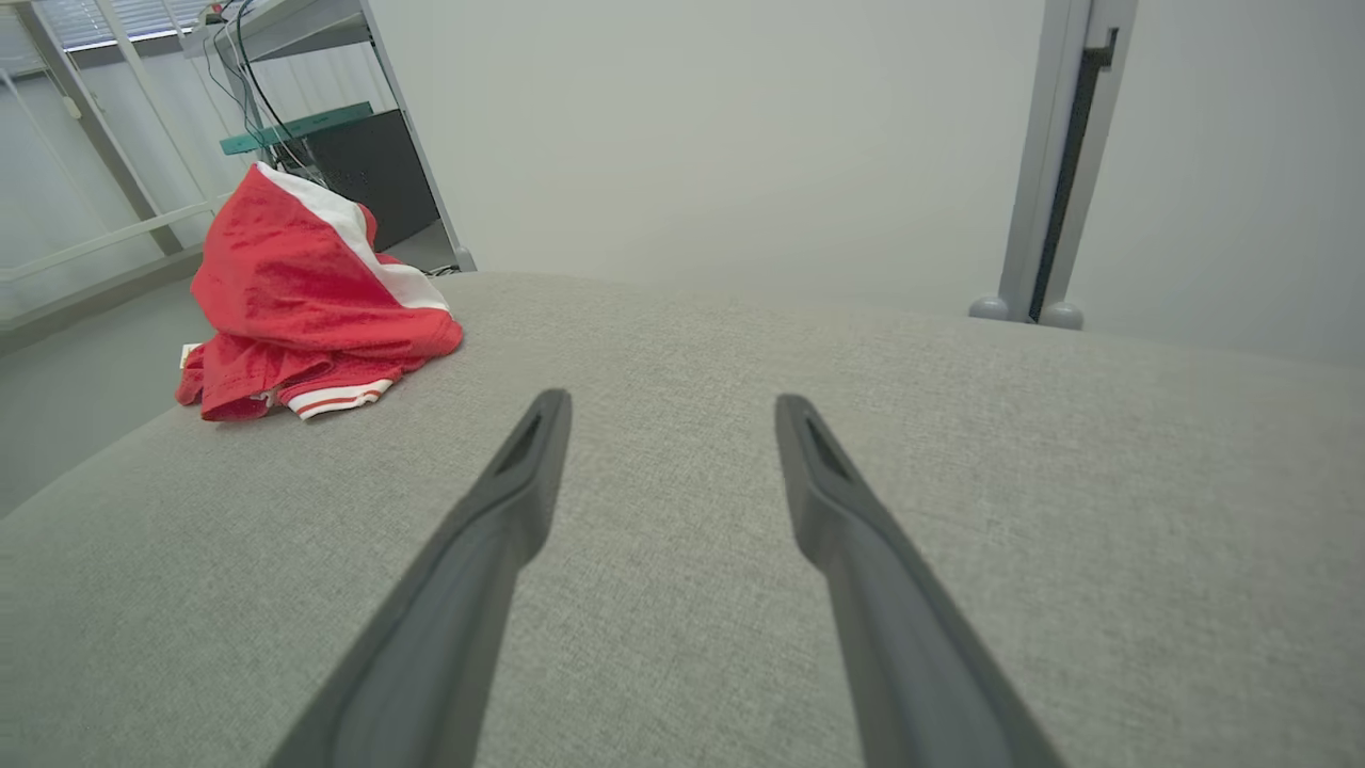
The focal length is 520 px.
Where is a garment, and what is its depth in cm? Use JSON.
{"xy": [298, 298], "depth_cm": 33.6}
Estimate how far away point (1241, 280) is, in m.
0.443
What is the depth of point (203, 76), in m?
2.116
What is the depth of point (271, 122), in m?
1.479
